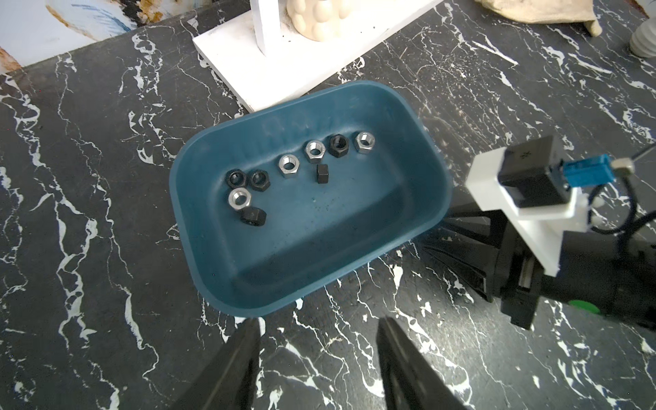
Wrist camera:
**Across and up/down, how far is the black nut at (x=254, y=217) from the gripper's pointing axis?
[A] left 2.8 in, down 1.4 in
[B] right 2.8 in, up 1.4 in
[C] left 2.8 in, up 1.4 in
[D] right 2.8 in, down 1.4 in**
[A] left 2.8 in, down 1.4 in

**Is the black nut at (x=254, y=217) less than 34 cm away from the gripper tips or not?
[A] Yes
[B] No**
[A] Yes

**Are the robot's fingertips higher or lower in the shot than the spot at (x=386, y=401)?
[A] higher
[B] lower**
[A] higher

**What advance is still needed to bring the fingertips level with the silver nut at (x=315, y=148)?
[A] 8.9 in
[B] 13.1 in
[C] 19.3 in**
[A] 8.9 in

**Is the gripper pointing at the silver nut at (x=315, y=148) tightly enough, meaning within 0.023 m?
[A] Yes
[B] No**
[A] Yes

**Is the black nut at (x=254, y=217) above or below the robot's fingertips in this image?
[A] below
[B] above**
[B] above

